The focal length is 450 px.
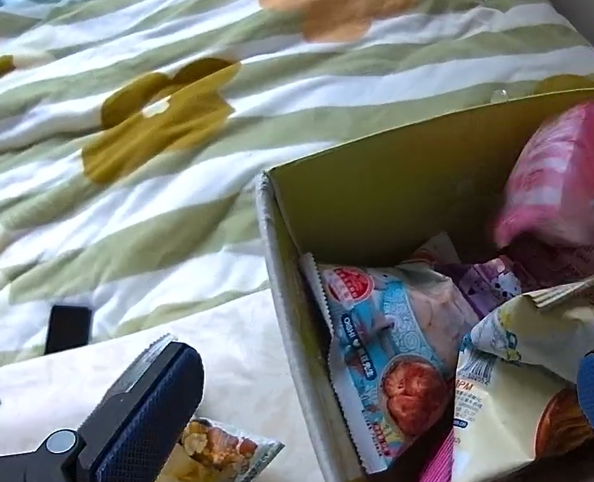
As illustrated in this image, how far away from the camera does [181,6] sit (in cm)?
80.5

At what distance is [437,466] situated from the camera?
0.186m

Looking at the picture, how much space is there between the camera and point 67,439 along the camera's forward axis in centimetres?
7.7

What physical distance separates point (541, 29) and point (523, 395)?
81.9 centimetres

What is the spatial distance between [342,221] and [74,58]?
2.634 feet

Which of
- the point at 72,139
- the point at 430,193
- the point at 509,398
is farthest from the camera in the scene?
the point at 72,139

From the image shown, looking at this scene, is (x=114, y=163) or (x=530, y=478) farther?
(x=114, y=163)

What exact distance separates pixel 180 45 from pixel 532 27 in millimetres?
675

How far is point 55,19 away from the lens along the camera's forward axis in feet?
2.826

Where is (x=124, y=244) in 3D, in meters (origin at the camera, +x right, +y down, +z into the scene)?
(-0.237, 0.007, 0.580)

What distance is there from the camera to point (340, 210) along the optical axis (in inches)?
10.07

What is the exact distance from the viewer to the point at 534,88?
643mm

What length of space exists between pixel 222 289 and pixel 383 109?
1.203 ft

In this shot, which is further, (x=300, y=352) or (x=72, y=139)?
(x=72, y=139)

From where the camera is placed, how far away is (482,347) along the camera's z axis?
187 mm

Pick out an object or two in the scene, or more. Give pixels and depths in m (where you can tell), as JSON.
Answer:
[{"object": "cardboard box", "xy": [393, 171], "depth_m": 0.248}, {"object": "pale cheese-stick bag", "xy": [509, 409], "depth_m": 0.165}, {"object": "green-striped floral quilt", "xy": [161, 127], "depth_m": 0.662}, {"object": "small mixed-nut packet", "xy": [205, 467], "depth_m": 0.222}, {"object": "blue packet", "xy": [393, 337], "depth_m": 0.219}, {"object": "pink snack bag", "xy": [574, 185]}]

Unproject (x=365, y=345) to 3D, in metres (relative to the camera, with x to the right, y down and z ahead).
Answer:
(0.034, 0.054, 0.223)

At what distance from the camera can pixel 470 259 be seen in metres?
0.309
